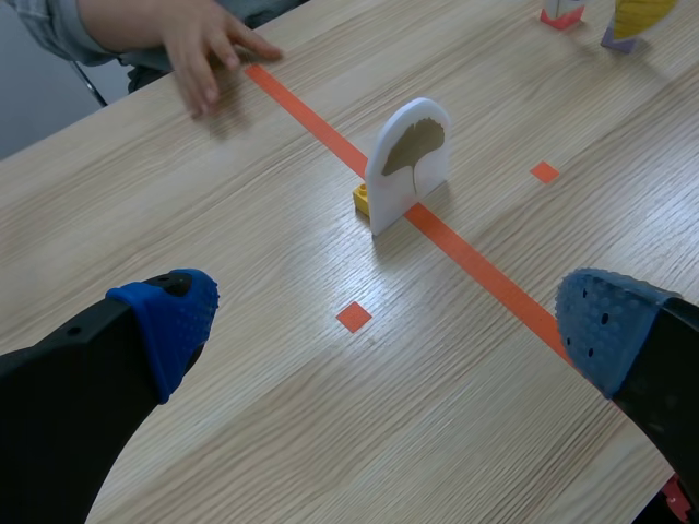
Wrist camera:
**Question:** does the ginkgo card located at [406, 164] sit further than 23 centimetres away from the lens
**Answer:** yes

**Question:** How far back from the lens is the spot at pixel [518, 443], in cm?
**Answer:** 27 centimetres

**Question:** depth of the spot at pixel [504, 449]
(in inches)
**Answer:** 11 inches

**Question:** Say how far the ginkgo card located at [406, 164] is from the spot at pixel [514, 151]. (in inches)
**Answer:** 5 inches

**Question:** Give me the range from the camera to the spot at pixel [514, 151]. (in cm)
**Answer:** 39 centimetres

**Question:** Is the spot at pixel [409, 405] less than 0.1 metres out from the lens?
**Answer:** no

